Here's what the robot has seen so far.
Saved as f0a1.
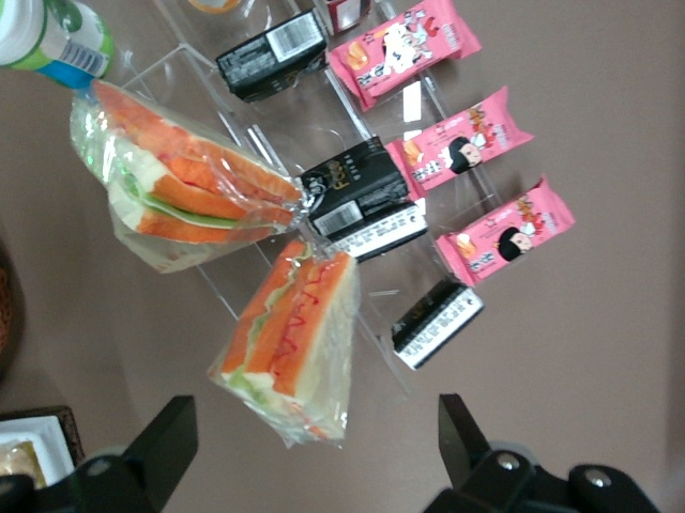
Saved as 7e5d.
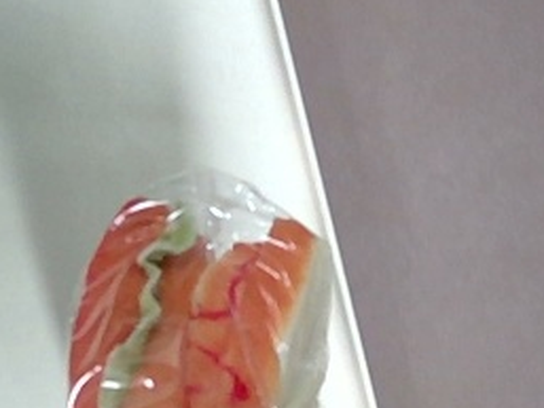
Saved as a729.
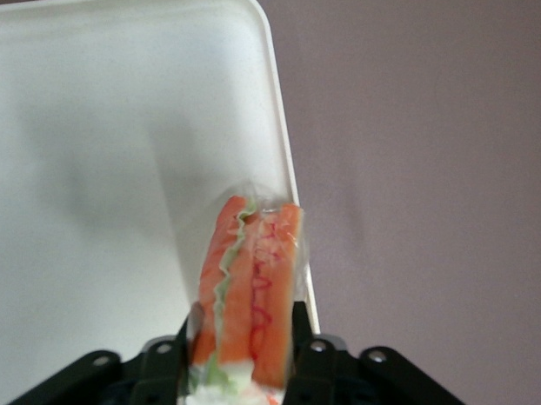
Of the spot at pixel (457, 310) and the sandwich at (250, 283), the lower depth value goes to the sandwich at (250, 283).
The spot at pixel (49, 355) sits 22.3 centimeters from the camera.
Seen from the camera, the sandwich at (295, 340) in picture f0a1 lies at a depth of 20.7 centimeters.
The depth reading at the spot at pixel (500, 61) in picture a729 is 23.4 centimeters.
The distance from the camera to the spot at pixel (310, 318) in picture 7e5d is 15.3 centimeters.
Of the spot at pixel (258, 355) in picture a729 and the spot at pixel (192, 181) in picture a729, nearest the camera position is the spot at pixel (258, 355) in picture a729.
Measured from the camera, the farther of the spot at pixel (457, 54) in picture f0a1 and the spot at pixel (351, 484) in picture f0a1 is the spot at pixel (351, 484) in picture f0a1.
